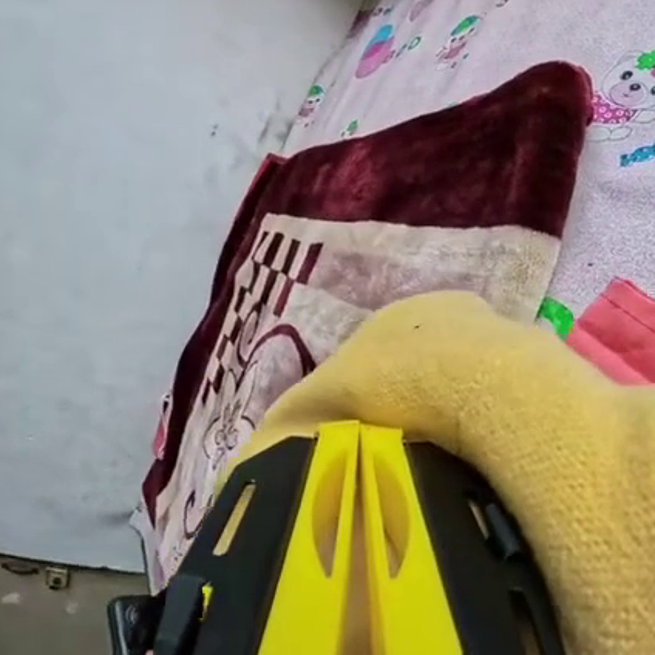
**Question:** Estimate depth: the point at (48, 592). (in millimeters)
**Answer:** 1721 millimeters or so.

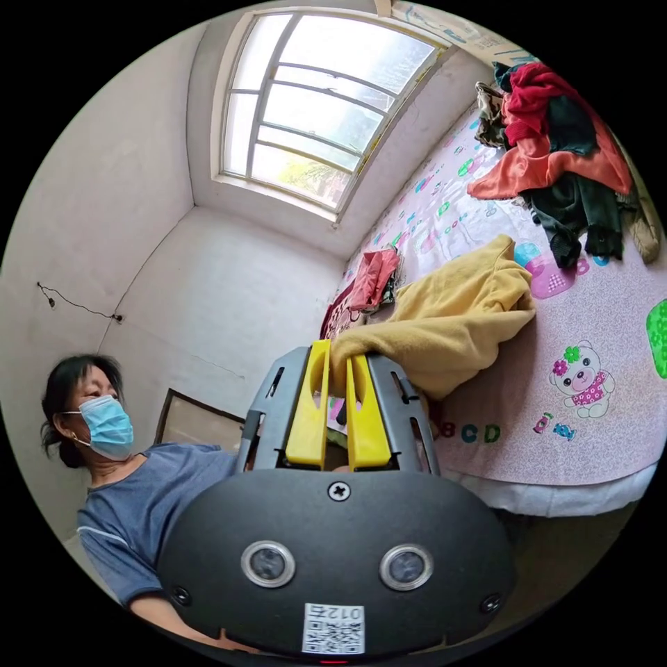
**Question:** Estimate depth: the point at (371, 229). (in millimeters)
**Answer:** 2803 millimeters or so.

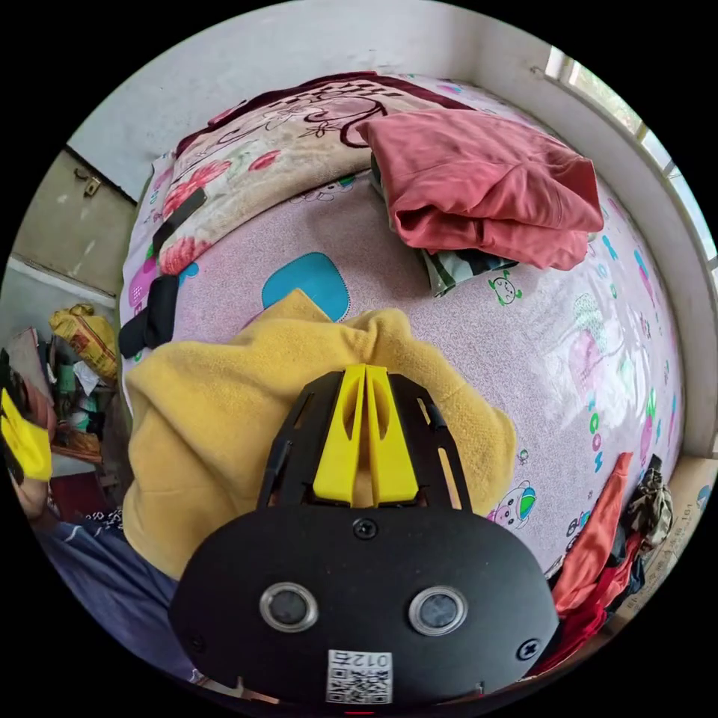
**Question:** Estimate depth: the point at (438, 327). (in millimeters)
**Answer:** 359 millimeters or so.

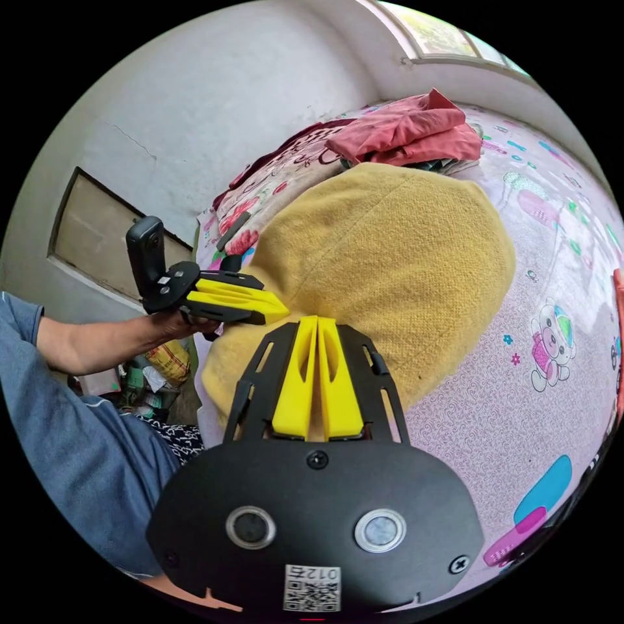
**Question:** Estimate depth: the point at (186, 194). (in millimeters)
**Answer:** 1319 millimeters or so.

